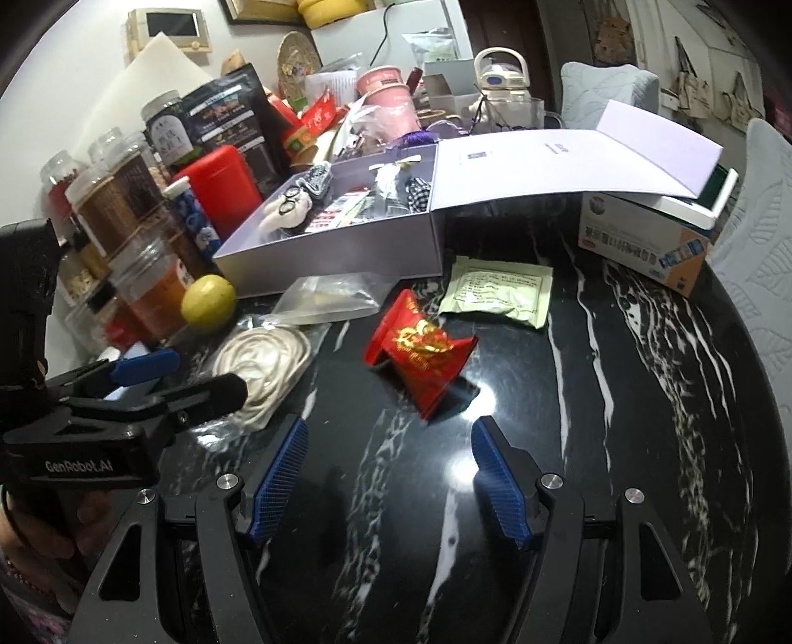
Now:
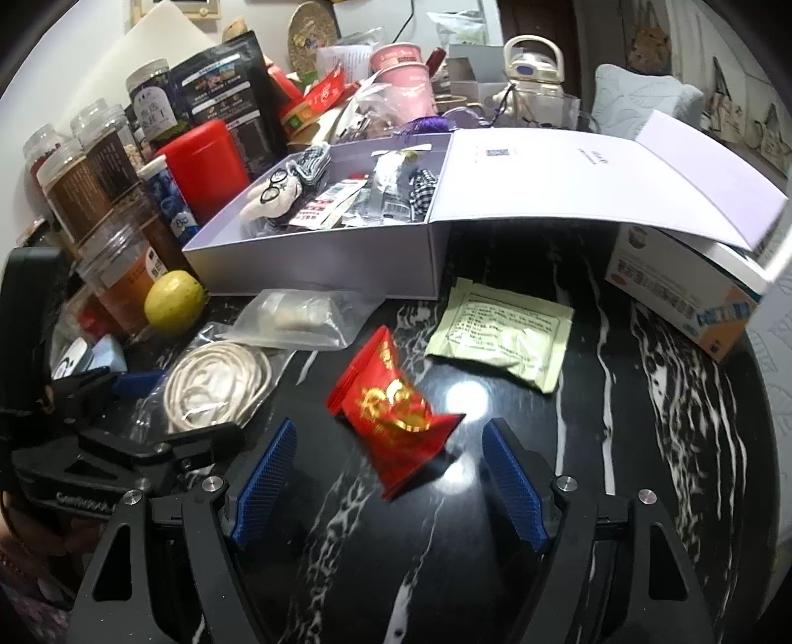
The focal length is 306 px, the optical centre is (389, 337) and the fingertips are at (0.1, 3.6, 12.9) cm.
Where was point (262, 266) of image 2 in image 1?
[288, 264]
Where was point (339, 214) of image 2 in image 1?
[349, 220]
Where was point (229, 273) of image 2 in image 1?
[257, 274]
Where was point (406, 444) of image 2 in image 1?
[436, 365]
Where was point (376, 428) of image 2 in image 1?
[412, 355]
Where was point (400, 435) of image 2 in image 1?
[431, 357]
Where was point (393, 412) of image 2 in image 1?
[423, 341]
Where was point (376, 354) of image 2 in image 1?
[403, 307]
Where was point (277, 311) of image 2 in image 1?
[316, 288]
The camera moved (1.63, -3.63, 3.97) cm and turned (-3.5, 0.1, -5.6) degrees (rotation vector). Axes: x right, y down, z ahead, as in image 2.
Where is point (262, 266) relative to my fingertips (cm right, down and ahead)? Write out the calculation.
Match in image 1: (288, 264)
Lens distortion: too large to triangulate
Depth by eye ≈ 21.4 cm
Right of the camera ≈ -9.7 cm
Down from the camera ≈ -5.4 cm
Offset = (right, down, depth) - fingertips = (-9.7, -5.4, 21.4) - (0.1, 3.6, 12.9) = (-9.8, -9.0, 8.5) cm
Would the fingertips close on that exact spot? no
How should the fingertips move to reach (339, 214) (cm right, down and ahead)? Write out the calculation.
Match in image 1: (349, 220)
Lens distortion: too large to triangulate
Depth by eye ≈ 27.9 cm
Right of the camera ≈ -4.9 cm
Down from the camera ≈ -12.0 cm
Offset = (right, down, depth) - fingertips = (-4.9, -12.0, 27.9) - (0.1, 3.6, 12.9) = (-5.0, -15.6, 15.0) cm
Would the fingertips close on that exact spot? no
